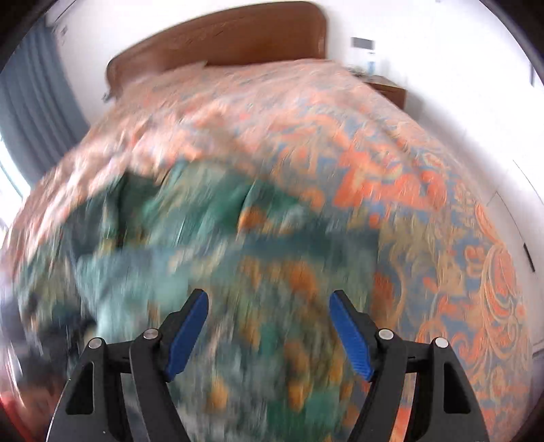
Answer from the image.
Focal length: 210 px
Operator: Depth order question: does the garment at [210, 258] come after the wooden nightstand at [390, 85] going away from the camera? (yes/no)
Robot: No
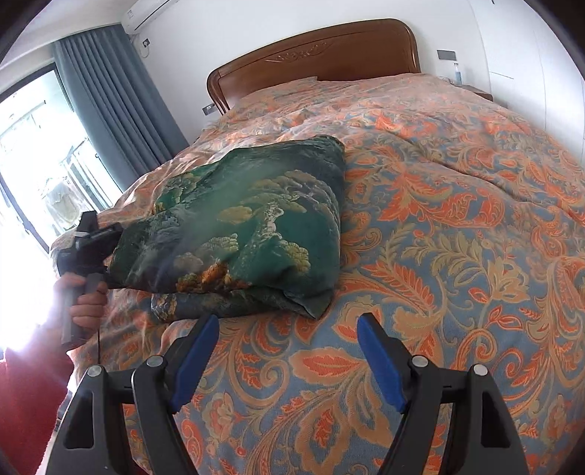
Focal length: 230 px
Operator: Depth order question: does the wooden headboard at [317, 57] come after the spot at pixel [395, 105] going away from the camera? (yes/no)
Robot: Yes
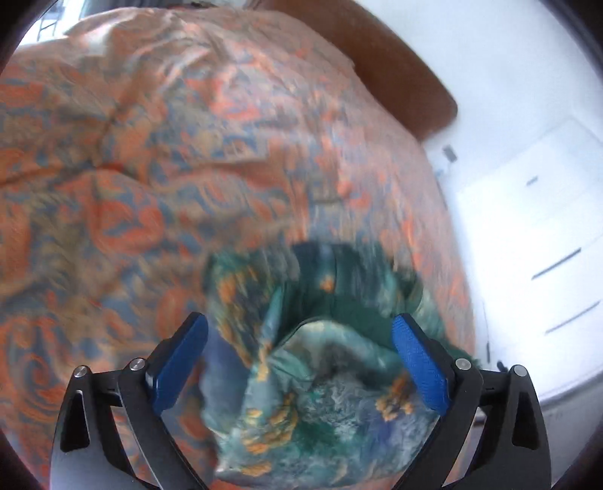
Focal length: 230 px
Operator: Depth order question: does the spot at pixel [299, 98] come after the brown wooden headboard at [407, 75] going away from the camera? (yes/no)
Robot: No
